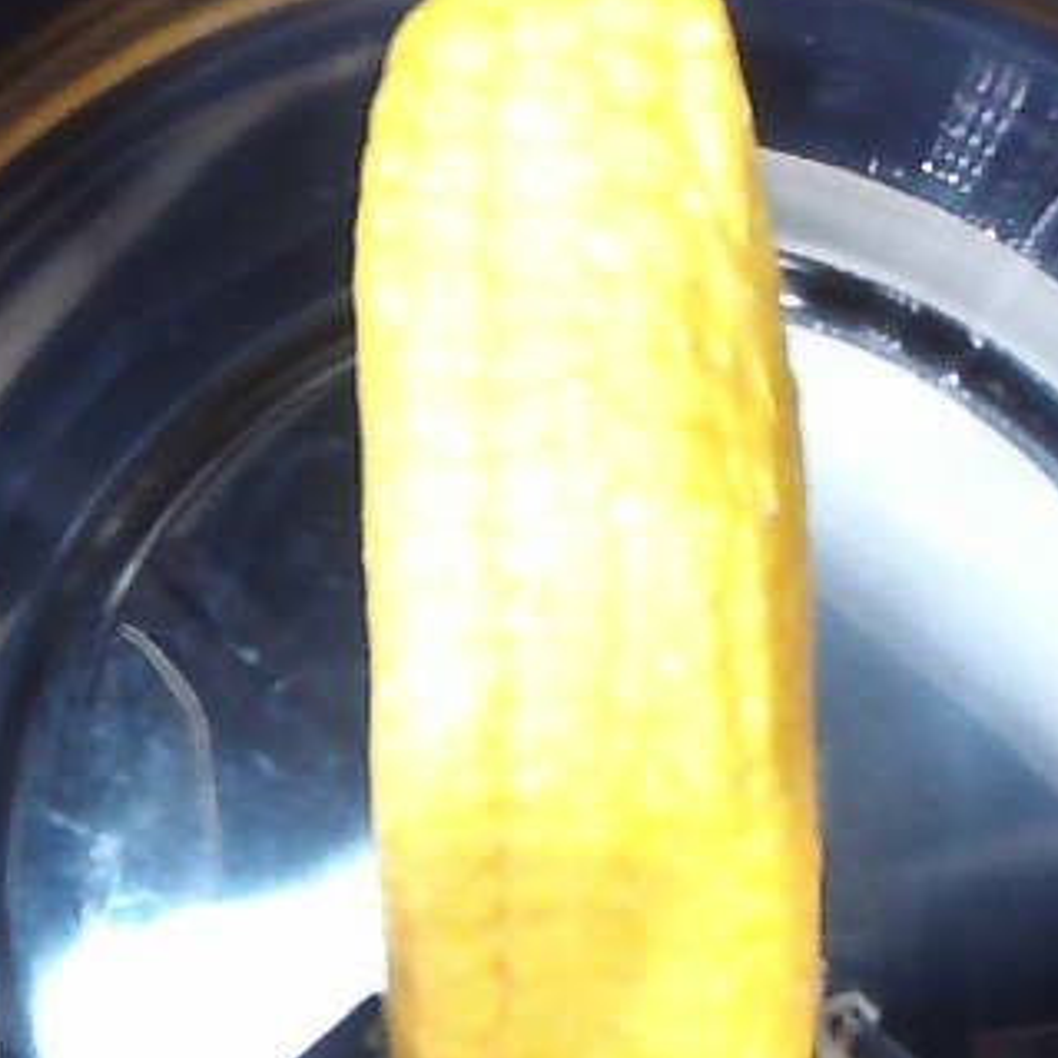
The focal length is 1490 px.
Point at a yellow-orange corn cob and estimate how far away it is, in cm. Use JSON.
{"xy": [588, 718], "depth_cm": 10.5}
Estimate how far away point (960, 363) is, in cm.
18.1
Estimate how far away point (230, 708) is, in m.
0.181
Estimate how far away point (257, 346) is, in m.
0.170
